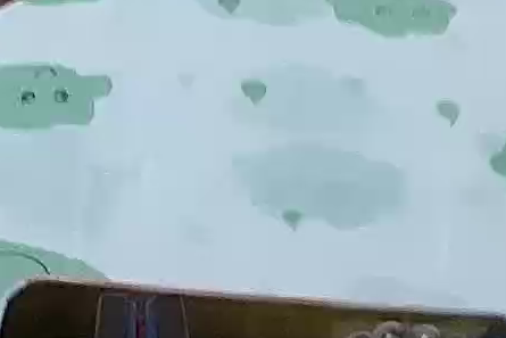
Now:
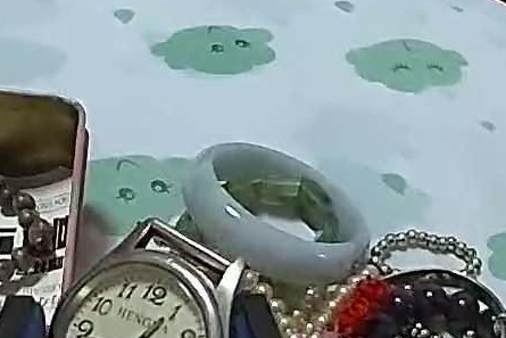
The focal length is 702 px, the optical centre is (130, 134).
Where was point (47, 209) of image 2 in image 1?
out of view
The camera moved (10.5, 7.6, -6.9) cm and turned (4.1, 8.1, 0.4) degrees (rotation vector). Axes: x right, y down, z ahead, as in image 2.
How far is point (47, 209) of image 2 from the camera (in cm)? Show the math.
In image 1: out of view, so can't triangulate
Depth: about 25.7 cm
